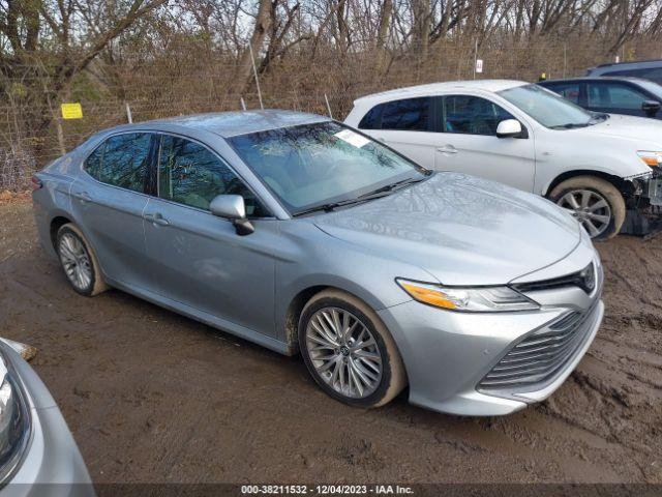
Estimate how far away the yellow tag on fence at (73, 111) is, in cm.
979.7
